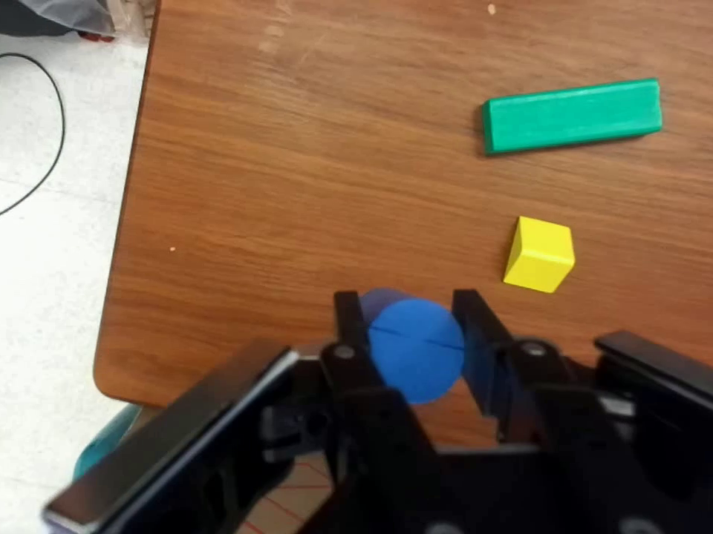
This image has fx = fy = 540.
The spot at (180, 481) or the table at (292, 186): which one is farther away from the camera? the table at (292, 186)
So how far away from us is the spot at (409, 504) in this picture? 7.4 cm
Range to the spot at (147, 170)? 31.6 cm
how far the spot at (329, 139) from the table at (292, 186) 3.5 cm
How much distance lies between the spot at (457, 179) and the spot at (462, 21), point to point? 9.0 cm
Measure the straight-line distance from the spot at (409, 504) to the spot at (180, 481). 3.6 cm
